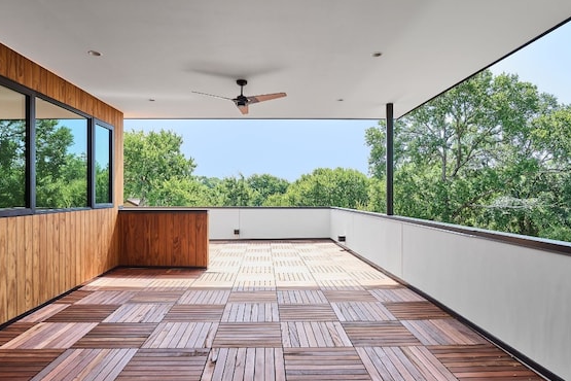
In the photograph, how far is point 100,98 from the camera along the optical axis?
201 inches

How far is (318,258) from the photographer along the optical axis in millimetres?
6408

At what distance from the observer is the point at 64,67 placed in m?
3.85

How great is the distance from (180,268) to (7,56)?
343 cm

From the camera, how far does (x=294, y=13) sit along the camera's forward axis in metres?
2.83

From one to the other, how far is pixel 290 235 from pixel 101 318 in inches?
239

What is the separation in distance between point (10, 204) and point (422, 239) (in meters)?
4.04

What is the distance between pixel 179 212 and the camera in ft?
18.4

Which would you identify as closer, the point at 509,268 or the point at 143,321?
the point at 509,268

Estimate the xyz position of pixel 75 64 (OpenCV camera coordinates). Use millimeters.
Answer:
(-2182, -1308, 3786)

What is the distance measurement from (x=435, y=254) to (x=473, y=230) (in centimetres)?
67

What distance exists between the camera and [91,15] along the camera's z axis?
9.15 feet

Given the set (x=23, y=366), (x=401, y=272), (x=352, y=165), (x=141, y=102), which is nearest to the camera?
(x=23, y=366)

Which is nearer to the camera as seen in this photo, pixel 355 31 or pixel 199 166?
pixel 355 31

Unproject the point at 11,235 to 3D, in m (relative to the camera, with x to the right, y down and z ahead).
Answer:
(-2.43, 0.40, 3.18)

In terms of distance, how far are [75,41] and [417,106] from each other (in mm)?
4737

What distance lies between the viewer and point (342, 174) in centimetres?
2261

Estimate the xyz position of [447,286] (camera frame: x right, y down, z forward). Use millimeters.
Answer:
(1503, 899, 3496)

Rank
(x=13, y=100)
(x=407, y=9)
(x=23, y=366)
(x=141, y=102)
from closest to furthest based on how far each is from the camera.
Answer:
(x=23, y=366) → (x=407, y=9) → (x=13, y=100) → (x=141, y=102)

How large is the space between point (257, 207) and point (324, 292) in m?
5.23

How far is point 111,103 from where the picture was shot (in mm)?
5433

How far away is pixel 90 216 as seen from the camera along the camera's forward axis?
475 centimetres

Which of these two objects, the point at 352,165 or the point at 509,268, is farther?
the point at 352,165
